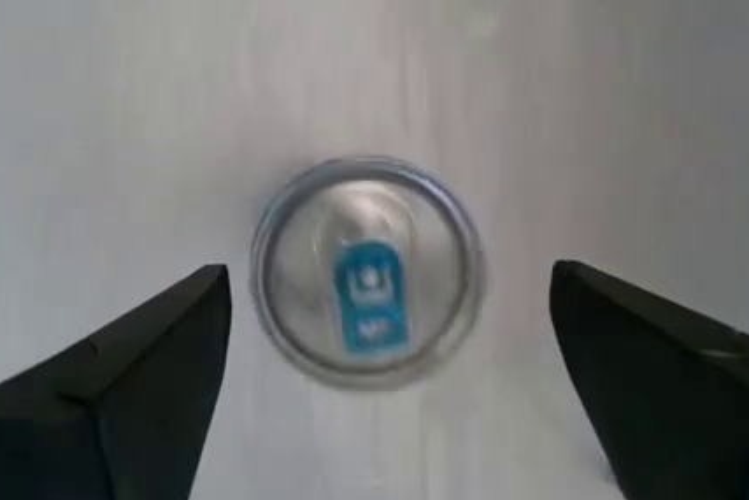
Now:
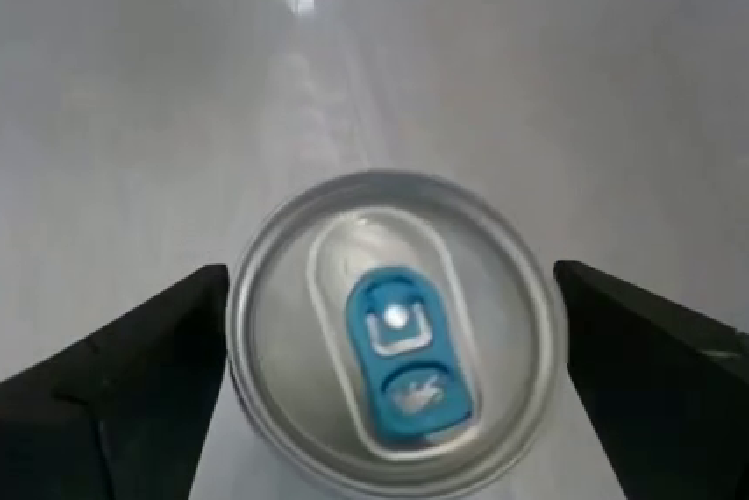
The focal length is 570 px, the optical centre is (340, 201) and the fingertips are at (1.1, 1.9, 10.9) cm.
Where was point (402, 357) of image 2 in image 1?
[370, 306]
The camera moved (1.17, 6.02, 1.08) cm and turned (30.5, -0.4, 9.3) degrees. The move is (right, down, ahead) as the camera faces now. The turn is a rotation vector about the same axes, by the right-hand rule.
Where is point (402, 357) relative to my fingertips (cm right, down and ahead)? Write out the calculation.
Match in image 1: (370, 306)
Lens distortion: small
Without the rotation = (370, 306) rotated by (-30.5, 0.4, -9.3) degrees = (435, 684)
Shift in y = 684 - 357 = 327 px
Pixels from centre = 684 - 201 = 483 px
Depth = (focal length × move down - pixels from centre × move ahead) / shift = (570 × 6.02 - 483 × 1.08) / 327 = (3431.4 - 521.64) / 327 = 2909.76 / 327 = 8.9 cm
Right of the camera = (x - centre x) × depth / focal length = (402 - 340) × 8.9 / 570 = 1.0 cm
Down from the camera = (y - centre y) × depth / focal length = (357 - 201) × 8.9 / 570 = 2.4 cm
From the fingertips = (right, down, depth) - fingertips = (1.0, 2.4, 8.9) - (1.1, 1.9, 10.9) = (-0.1, 0.5, -2.0) cm
If I closed now, would that point be between the fingertips? yes
